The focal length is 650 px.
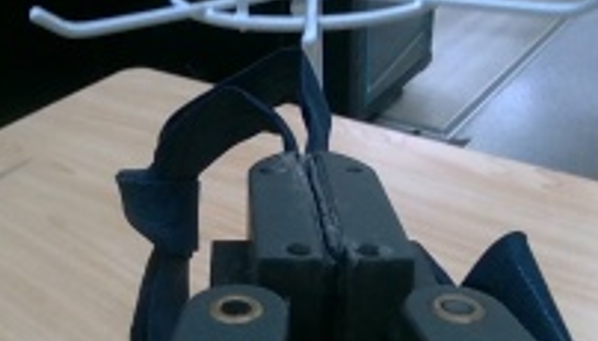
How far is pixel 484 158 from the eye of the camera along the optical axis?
517mm

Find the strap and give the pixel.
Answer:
(202, 158)

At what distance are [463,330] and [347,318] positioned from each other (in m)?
0.016

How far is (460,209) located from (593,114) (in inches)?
65.83

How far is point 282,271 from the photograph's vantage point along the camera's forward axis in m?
0.081

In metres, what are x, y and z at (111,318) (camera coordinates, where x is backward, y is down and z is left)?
(-0.375, 0.088, 0.112)

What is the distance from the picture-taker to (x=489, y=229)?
0.440 m

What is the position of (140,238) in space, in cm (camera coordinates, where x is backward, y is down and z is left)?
(-44.1, 4.7, 11.1)

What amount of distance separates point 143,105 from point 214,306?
57.9 centimetres

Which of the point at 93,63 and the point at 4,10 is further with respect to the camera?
the point at 93,63

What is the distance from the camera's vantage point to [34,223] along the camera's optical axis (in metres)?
0.459

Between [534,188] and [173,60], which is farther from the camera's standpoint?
[173,60]

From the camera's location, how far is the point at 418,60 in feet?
6.872

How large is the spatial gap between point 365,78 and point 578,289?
1.400 metres

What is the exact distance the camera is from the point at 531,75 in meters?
2.190

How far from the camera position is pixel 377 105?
1.899m

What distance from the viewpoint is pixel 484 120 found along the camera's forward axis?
195.1 cm

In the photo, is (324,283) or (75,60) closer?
(324,283)
